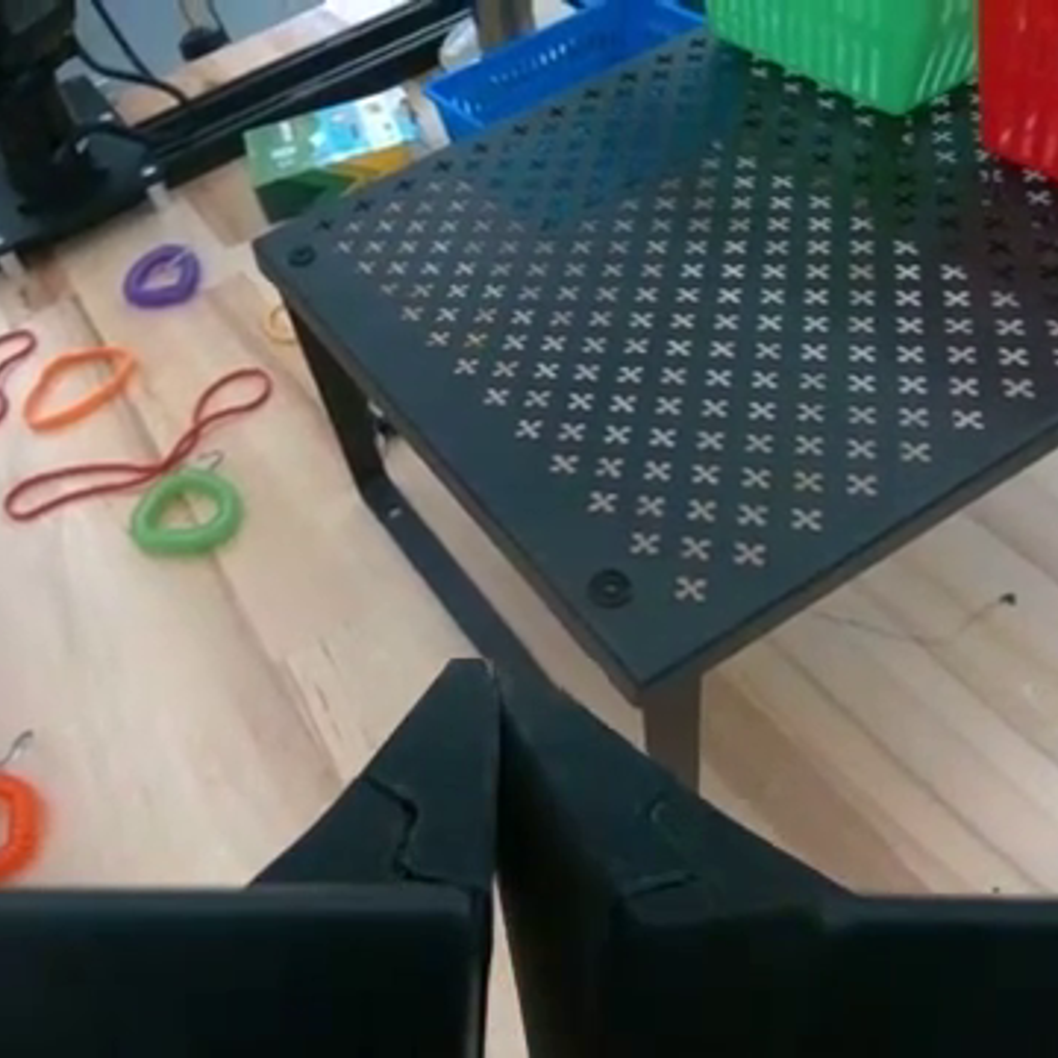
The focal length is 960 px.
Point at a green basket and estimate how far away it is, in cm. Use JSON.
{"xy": [886, 48], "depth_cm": 28.2}
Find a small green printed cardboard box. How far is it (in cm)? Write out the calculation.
Position in the image: (345, 145)
Opposite edges: (251, 180), (415, 125)
Apparent span = √((415 - 251)² + (180 - 125)²) = 173 px
Actual span ≈ 10.6 cm
Distance = focal length × actual span / apparent span = 960 × 10.6 / 173 = 58.8 cm
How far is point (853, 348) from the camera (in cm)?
24.1
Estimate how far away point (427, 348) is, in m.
0.276
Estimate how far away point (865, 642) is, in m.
0.337
